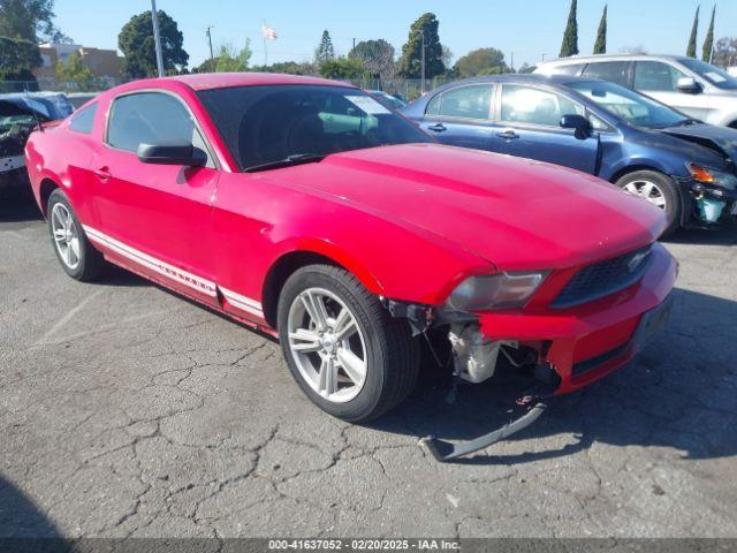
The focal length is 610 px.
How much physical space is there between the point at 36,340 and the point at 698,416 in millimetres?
3876

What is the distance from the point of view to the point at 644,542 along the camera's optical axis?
212cm

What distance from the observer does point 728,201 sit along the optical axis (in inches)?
214

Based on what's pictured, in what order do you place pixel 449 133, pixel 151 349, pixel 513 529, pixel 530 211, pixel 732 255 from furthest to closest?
pixel 449 133 > pixel 732 255 > pixel 151 349 > pixel 530 211 > pixel 513 529

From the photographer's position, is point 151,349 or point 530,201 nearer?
point 530,201

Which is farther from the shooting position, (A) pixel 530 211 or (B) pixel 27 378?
(B) pixel 27 378

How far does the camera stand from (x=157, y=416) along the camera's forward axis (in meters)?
3.00

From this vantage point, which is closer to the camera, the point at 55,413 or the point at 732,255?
the point at 55,413

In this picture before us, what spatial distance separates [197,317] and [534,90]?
4.32 m

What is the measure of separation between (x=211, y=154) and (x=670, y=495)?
8.88ft

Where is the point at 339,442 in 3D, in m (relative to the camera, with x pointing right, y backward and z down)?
(-0.13, -2.74, 0.75)

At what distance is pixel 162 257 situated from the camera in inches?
148

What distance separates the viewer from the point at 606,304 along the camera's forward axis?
2543mm

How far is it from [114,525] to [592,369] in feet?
6.53

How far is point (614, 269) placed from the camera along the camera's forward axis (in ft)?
8.63

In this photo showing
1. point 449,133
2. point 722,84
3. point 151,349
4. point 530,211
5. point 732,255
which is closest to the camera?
point 530,211

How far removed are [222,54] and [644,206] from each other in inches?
1754

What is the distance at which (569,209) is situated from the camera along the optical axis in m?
2.74

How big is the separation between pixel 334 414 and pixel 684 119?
5756mm

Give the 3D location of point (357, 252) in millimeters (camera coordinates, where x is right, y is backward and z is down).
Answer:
(-45, -2518, -98)

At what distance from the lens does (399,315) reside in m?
2.44

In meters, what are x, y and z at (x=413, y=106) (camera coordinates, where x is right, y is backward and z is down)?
(0.55, -7.42, -2.07)

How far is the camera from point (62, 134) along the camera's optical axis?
4.82 meters
